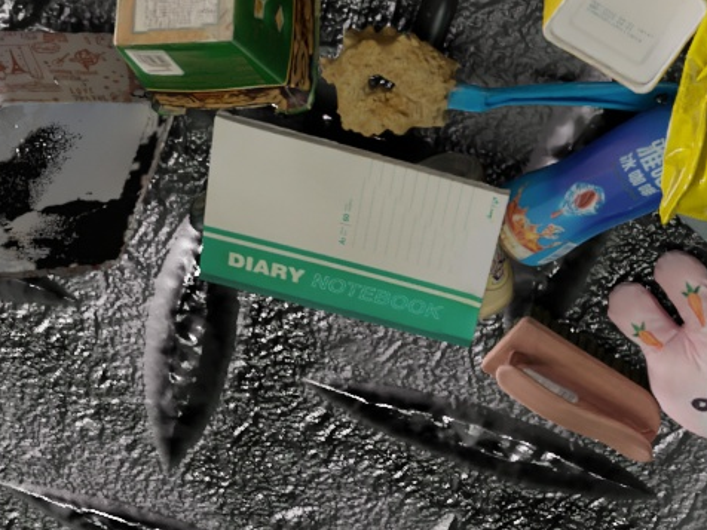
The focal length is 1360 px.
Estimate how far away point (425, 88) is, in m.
0.90
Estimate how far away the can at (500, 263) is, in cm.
99.4
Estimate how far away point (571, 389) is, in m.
1.01
